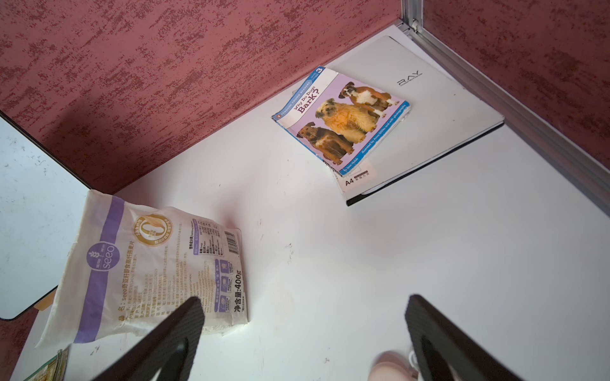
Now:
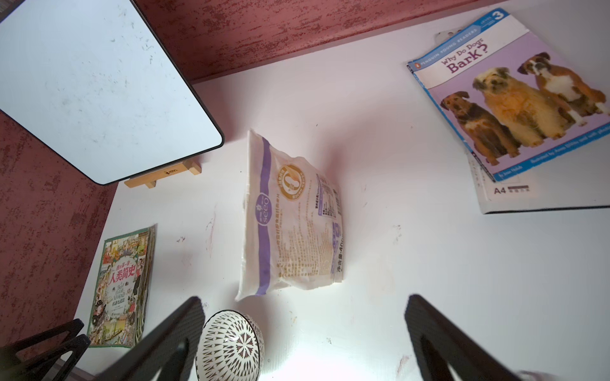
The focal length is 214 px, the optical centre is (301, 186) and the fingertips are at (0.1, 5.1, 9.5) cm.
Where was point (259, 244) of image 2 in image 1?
[87, 289]
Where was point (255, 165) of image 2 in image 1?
[93, 218]
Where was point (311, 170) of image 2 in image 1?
[183, 216]
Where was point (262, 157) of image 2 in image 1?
[107, 211]
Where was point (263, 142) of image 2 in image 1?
[111, 199]
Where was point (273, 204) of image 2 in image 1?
[122, 251]
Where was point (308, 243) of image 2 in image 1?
[172, 282]
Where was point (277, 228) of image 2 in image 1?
[127, 272]
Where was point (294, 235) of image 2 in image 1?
[155, 277]
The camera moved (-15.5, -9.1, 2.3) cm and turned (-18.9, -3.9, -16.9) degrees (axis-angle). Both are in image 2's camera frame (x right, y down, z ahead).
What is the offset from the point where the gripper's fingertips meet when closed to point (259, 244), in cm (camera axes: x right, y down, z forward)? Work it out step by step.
Same point in image 1: (87, 289)
Lens distortion: small
With the camera's turn undone = (87, 289) rotated by (18.9, 3.9, 16.9) degrees = (115, 153)
Shift in x = 115 - 259 = -144 px
Pixels from centre = 115 - 301 = -186 px
Depth = (focal length × move right - pixels from centre × move ahead) / shift = (214 × (-15.5) - (-186) × 2.3) / (-144) = (-3317 - (-427.8)) / (-144) = -2889.2 / (-144) = 20.1 cm
Right of the camera ≈ -3.9 cm
Down from the camera ≈ 5.1 cm
Offset = (right, down, depth) - fingertips = (-3.9, 5.1, 20.1) - (0.1, 5.1, 9.5) = (-4.0, 0.0, 10.6) cm
Between the fingers? no
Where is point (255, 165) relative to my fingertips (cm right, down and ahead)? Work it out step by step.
Same point in image 1: (93, 218)
Lens distortion: small
With the camera's turn undone = (93, 218) rotated by (18.9, 3.9, 16.9) degrees = (120, 88)
Shift in x = 120 - 255 = -135 px
Pixels from centre = 120 - 301 = -181 px
Depth = (focal length × move right - pixels from centre × move ahead) / shift = (214 × (-15.5) - (-181) × 2.3) / (-135) = (-3317 - (-416.3)) / (-135) = -2900.7 / (-135) = 21.5 cm
Right of the camera ≈ -4.5 cm
Down from the camera ≈ -2.0 cm
Offset = (right, down, depth) - fingertips = (-4.5, -2.0, 21.5) - (0.1, 5.1, 9.5) = (-4.6, -7.1, 12.0) cm
Between the fingers? no
